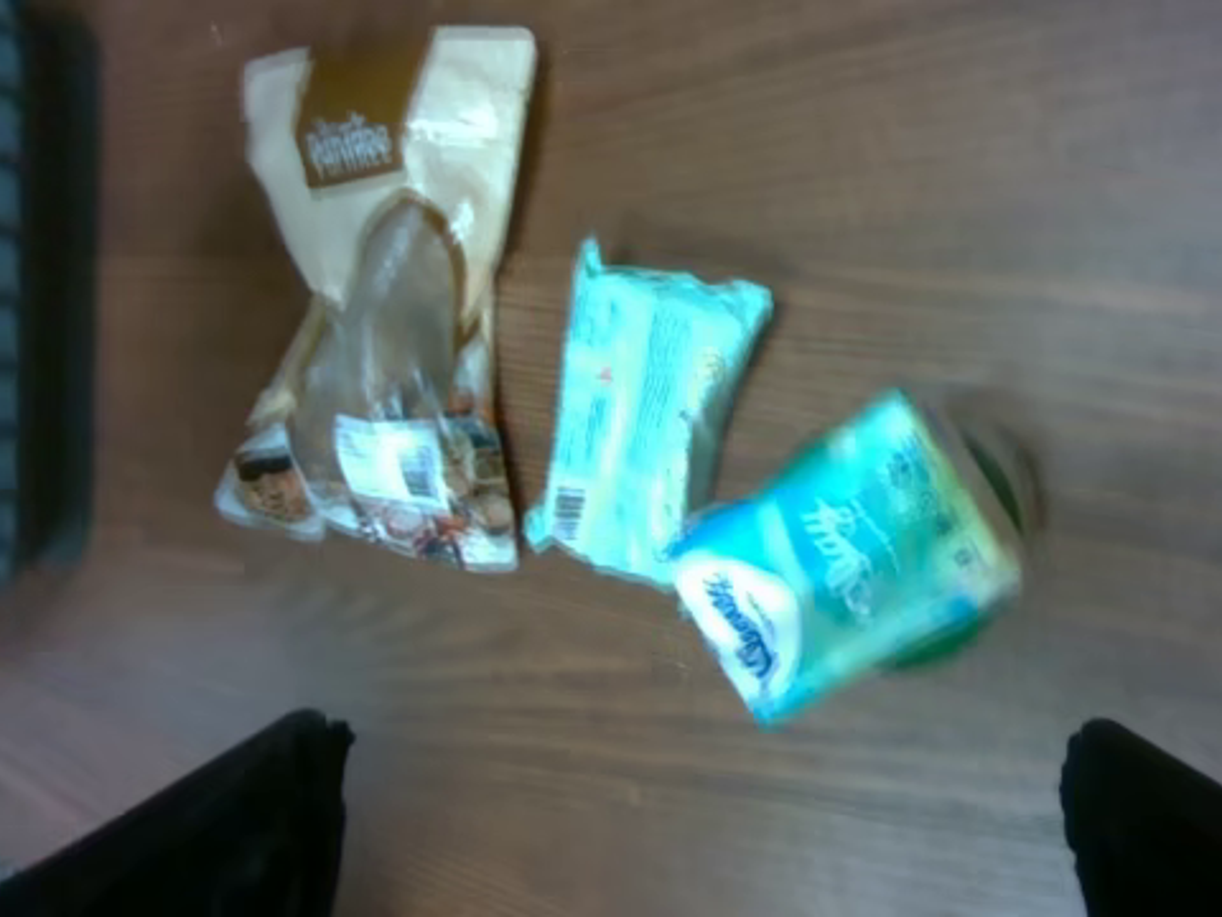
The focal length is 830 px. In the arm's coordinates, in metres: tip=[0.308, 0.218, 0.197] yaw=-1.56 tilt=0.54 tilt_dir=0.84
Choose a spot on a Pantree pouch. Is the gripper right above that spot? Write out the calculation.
Pantree pouch: at (385, 128)
Spot straight below the gripper: (902, 584)
Error right in the picture ≈ -0.225 m
Error up in the picture ≈ 0.147 m
Picture right, in the arm's axes = (cos(yaw), sin(yaw)) = (cos(-1.56), sin(-1.56)) = (0.011, -1.000)
Picture up, in the arm's axes = (-sin(yaw), cos(yaw)) = (1.000, 0.011)
Move = error right * picture right + error up * picture up = -0.225 * (0.011, -1.000) + 0.147 * (1.000, 0.011) = (0.145, 0.227) m
Target = tip + move = (0.308, 0.218) + (0.145, 0.227) = (0.453, 0.445) m
Length of the move = sqrt(0.145^2 + 0.227^2) = 0.269 m
Lined up (within 0.02 m)? 0.269 >= 0.02, so no
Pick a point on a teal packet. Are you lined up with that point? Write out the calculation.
Teal packet: at (663, 327)
Spot straight below the gripper: (902, 584)
Error right in the picture ≈ -0.104 m
Error up in the picture ≈ 0.065 m
Picture right, in the arm's axes = (cos(yaw), sin(yaw)) = (cos(-1.56), sin(-1.56)) = (0.011, -1.000)
Picture up, in the arm's axes = (-sin(yaw), cos(yaw)) = (1.000, 0.011)
Move = error right * picture right + error up * picture up = -0.104 * (0.011, -1.000) + 0.065 * (1.000, 0.011) = (0.064, 0.105) m
Target = tip + move = (0.308, 0.218) + (0.064, 0.105) = (0.372, 0.323) m
Length of the move = sqrt(0.064^2 + 0.105^2) = 0.123 m
Lined up (within 0.02 m)? 0.123 >= 0.02, so no
